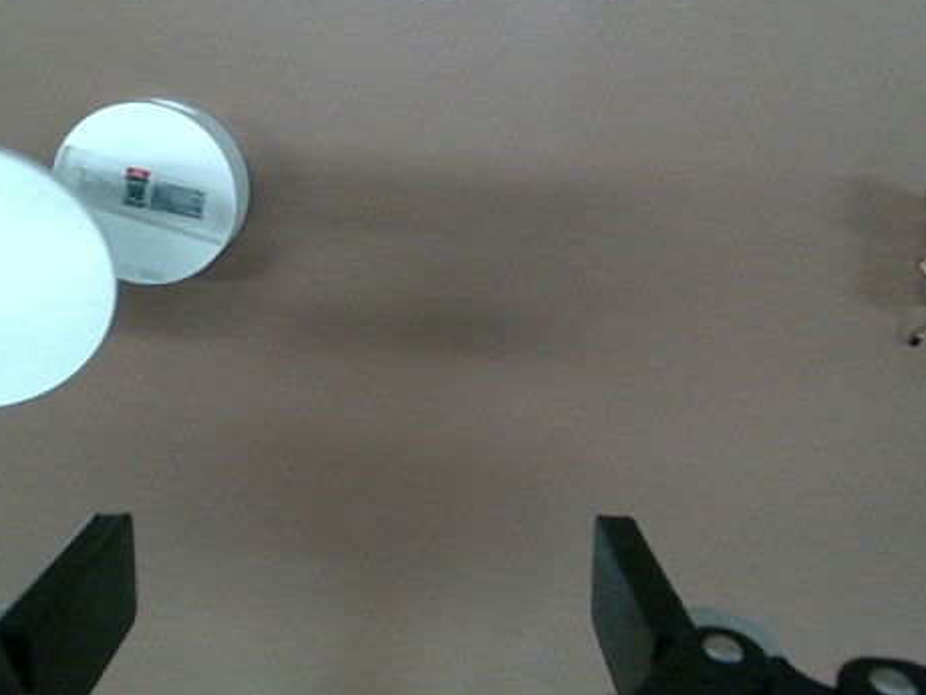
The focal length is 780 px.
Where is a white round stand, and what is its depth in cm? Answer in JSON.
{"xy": [156, 168], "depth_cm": 49.3}
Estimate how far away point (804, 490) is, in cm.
57.8
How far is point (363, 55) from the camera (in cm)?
50.2
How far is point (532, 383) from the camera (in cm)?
55.9
